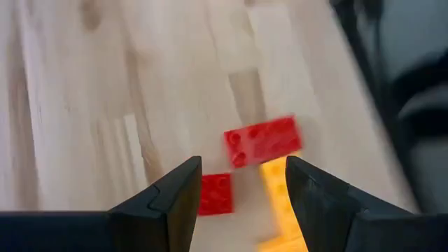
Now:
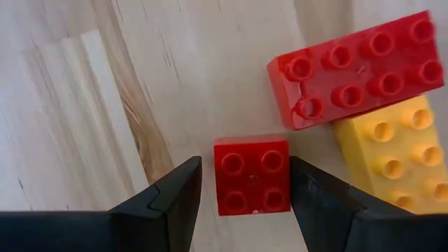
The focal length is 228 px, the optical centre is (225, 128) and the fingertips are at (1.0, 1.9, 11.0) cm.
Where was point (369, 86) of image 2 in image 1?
[268, 148]
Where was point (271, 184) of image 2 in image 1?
[224, 195]
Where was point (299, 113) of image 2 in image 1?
[236, 160]
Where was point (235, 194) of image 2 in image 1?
[204, 202]
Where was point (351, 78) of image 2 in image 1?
[259, 144]
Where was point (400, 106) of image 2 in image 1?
[283, 158]
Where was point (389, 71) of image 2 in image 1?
[277, 141]
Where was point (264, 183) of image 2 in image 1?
[219, 195]
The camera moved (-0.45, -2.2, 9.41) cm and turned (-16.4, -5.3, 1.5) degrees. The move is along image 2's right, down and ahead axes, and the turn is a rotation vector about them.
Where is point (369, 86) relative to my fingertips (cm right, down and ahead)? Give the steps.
Match in image 1: (268, 148)
Lens distortion: small
Without the rotation = (268, 148) rotated by (16.4, 5.3, -1.5) degrees = (291, 80)
Disparity in x = 291 - 369 = -78 px
Pixels from centre = 291 - 225 = 66 px
Depth = (focal length × move right - pixels from centre × move ahead) / disparity = (228 × (-0.45) - 66 × 9.41) / (-78) = (-102.6 - 621.06) / (-78) = -723.66 / (-78) = 9.3 cm
Right of the camera = (x - centre x) × depth / focal length = (369 - 225) × 9.3 / 228 = 5.9 cm
Down from the camera = (y - centre y) × depth / focal length = (86 - 128) × 9.3 / 228 = -1.7 cm
Offset = (right, down, depth) - fingertips = (5.9, -1.7, 9.3) - (1.0, 1.9, 11.0) = (4.9, -3.6, -1.7) cm
Between the fingers? no
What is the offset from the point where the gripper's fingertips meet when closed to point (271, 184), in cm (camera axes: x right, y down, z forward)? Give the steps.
Match in image 1: (224, 195)
Lens distortion: small
Without the rotation = (224, 195) rotated by (16.4, 5.3, -1.5) degrees = (246, 128)
Disparity in y = 128 - 184 = -56 px
Pixels from centre = 128 - 128 = 0 px
Depth = (focal length × move down - pixels from centre × move ahead) / disparity = (228 × (-2.2) - 0 × 9.41) / (-56) = (-501.6 - 0) / (-56) = -501.6 / (-56) = 9.0 cm
Right of the camera = (x - centre x) × depth / focal length = (271 - 225) × 9.0 / 228 = 1.8 cm
Down from the camera = (y - centre y) × depth / focal length = (184 - 128) × 9.0 / 228 = 2.2 cm
Offset = (right, down, depth) - fingertips = (1.8, 2.2, 9.0) - (1.0, 1.9, 11.0) = (0.8, 0.3, -2.0) cm
Between the fingers? yes
